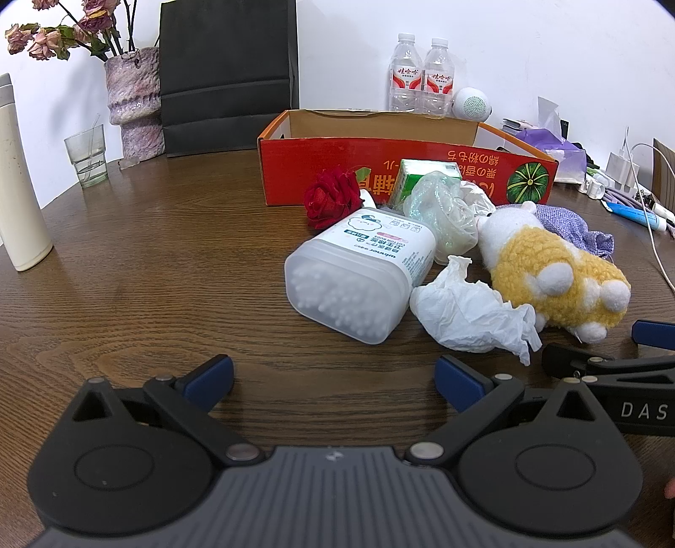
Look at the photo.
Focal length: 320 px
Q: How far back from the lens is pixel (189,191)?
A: roughly 0.358 m
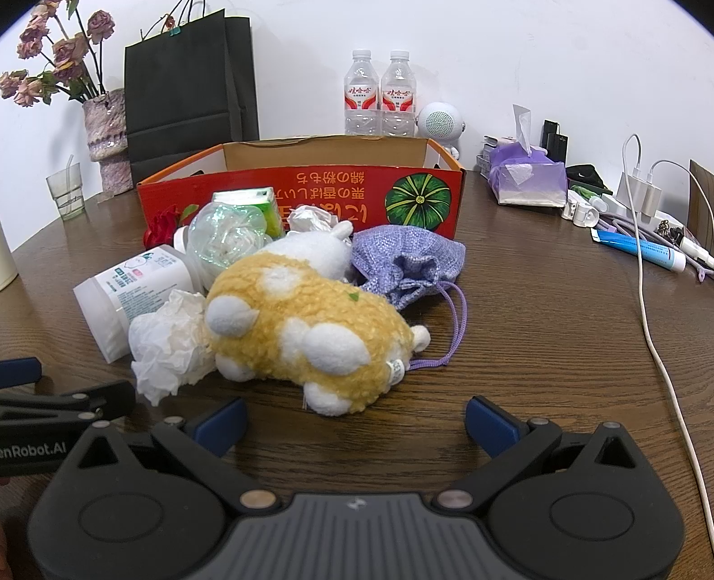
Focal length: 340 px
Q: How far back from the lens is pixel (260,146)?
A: roughly 0.474 m
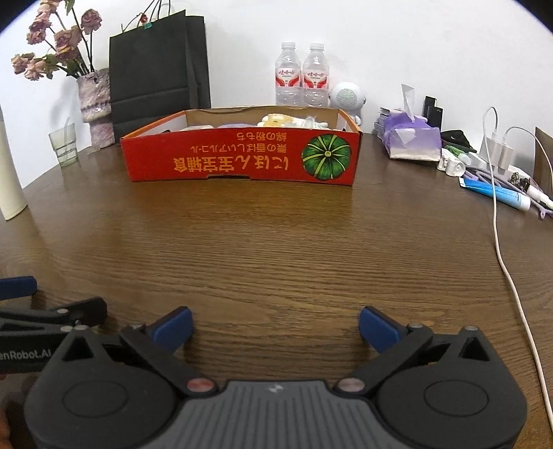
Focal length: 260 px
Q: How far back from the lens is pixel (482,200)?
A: roughly 0.308 m
